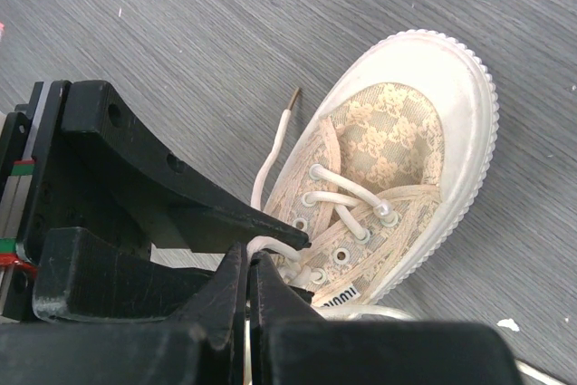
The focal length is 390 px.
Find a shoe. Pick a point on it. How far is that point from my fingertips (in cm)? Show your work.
Where the fingertips would meet: at (250, 258), depth ≈ 14.9 cm
Shoe: at (379, 183), depth ≈ 21.6 cm
Forward = object depth - fingertip depth = 21.6 - 14.9 = 6.7 cm
Right of the fingertips ≈ 7.0 cm
Down from the fingertips ≈ -3.3 cm
Total distance = √(forward² + right² + down²) = √(6.7² + 7.0² + (-3.3)²) = 10.2 cm
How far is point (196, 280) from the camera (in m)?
0.143
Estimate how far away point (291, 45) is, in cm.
26.4
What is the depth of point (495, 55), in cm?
21.2
